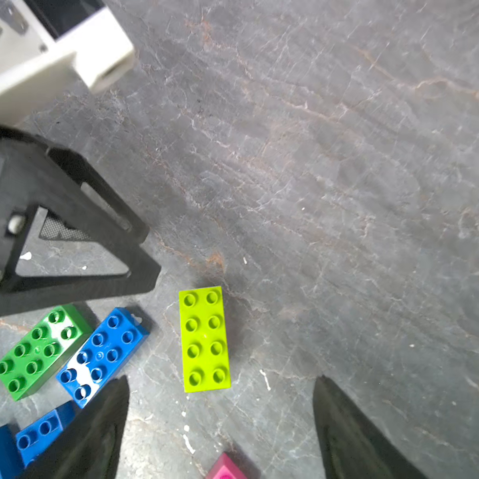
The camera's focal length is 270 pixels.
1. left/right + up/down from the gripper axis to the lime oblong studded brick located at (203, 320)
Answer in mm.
left: 15 mm, down: 45 mm
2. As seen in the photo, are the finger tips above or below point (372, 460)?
above
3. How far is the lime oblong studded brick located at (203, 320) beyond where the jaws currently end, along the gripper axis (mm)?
about 84 mm
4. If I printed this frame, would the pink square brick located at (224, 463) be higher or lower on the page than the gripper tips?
lower
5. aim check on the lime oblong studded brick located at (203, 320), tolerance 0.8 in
no
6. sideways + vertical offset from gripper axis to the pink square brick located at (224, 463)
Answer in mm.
right: 1 mm, down: 128 mm
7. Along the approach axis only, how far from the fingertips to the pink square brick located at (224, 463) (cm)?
about 4.1 cm
